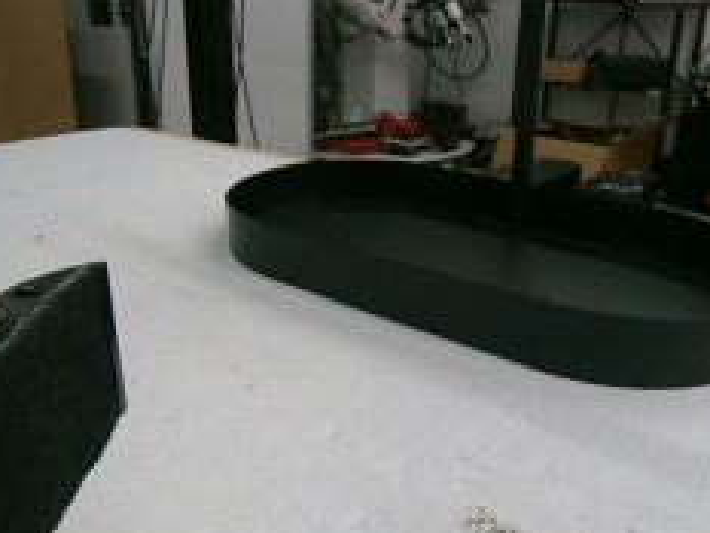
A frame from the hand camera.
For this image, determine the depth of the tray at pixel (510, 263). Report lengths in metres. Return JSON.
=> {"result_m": 0.367}
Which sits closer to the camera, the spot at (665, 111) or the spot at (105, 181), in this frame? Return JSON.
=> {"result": "spot at (105, 181)"}
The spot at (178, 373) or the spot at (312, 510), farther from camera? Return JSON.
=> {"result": "spot at (178, 373)"}
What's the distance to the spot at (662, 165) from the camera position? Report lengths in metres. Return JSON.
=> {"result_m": 2.748}
